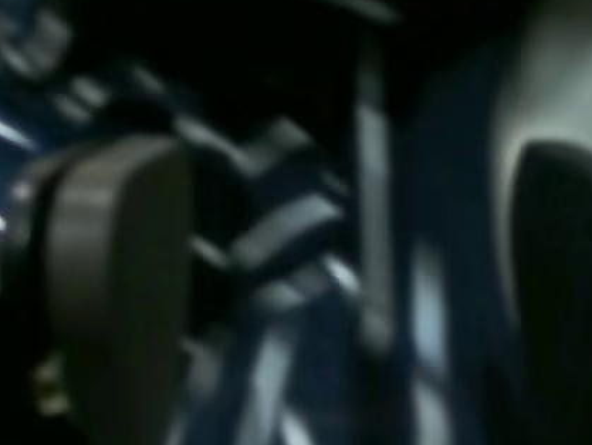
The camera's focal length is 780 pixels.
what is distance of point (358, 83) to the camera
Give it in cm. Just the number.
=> 18.8
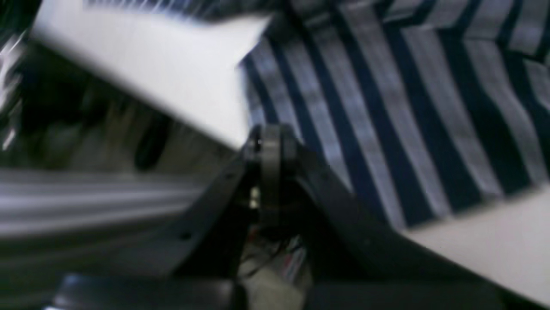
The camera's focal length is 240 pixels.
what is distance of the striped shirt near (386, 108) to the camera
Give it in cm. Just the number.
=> 17.1
